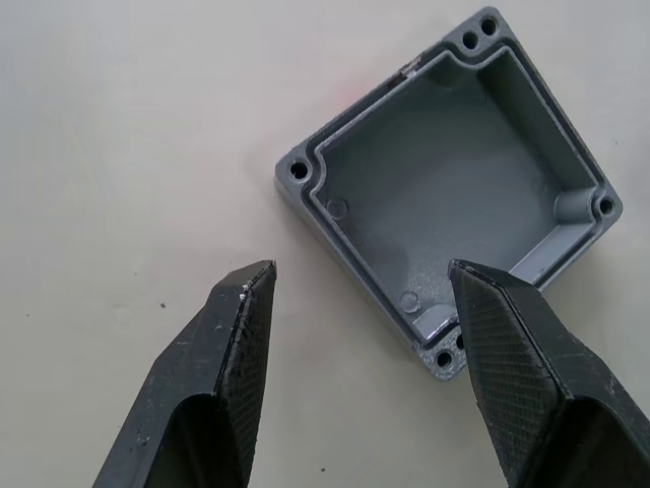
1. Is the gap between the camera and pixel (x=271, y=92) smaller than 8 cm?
no
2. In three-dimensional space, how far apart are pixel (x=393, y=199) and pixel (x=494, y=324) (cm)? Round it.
6
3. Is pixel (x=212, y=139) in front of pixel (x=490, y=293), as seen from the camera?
no
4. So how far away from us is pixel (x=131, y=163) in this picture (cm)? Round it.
11
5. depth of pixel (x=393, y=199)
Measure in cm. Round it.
12
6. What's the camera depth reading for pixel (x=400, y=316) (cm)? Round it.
11
